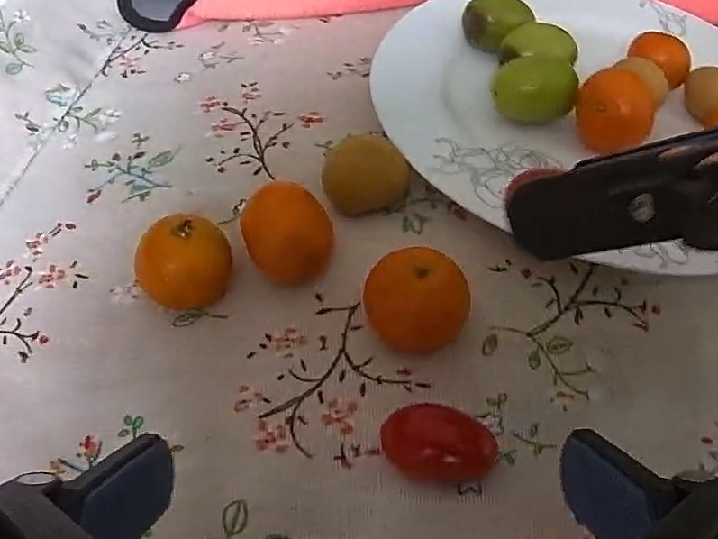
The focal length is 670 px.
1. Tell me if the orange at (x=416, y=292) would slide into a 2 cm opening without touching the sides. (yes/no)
No.
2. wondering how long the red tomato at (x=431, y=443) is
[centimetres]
3.2
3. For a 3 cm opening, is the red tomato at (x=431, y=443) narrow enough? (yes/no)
Yes.
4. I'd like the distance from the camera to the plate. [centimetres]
27.1
